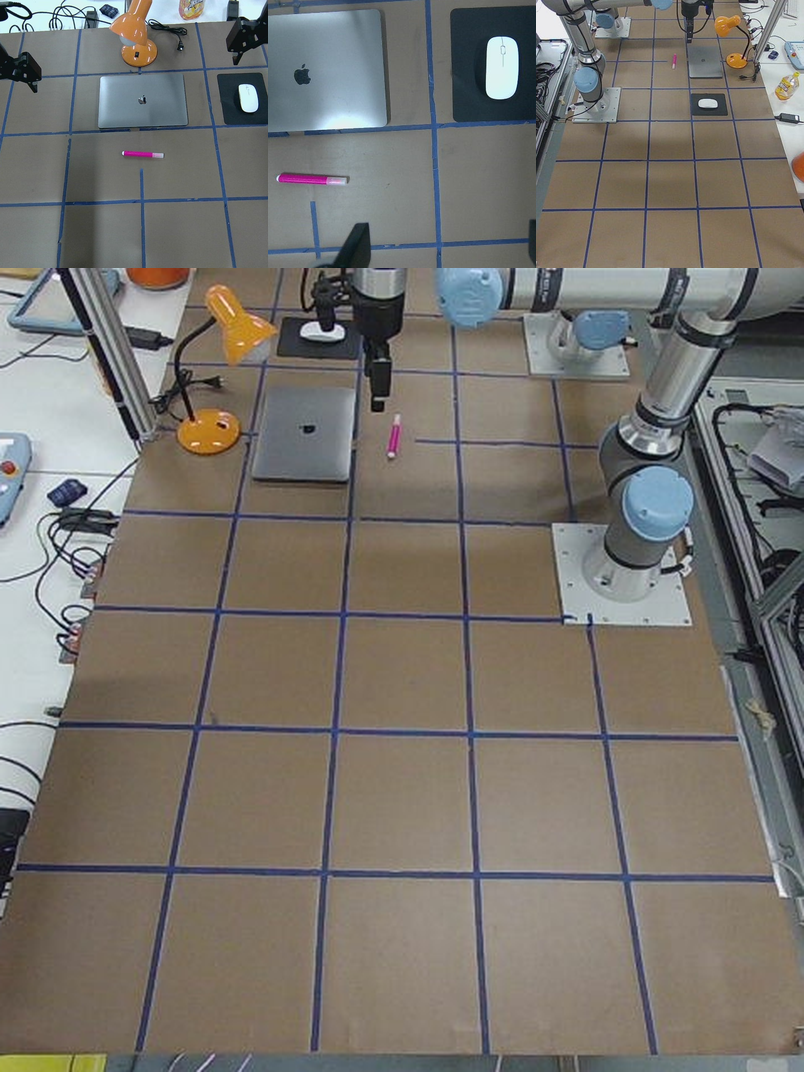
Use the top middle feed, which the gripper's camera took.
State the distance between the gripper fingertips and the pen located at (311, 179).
16.7 inches
